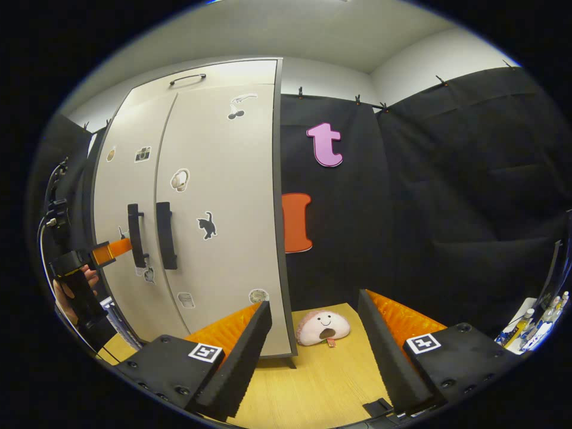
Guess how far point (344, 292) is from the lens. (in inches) 40.3 inches
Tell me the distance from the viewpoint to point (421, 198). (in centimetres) 84.5 centimetres
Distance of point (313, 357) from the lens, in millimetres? 525 millimetres
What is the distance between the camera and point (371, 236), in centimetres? 103.1 centimetres
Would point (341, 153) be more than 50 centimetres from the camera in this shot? Yes
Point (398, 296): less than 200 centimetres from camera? Yes
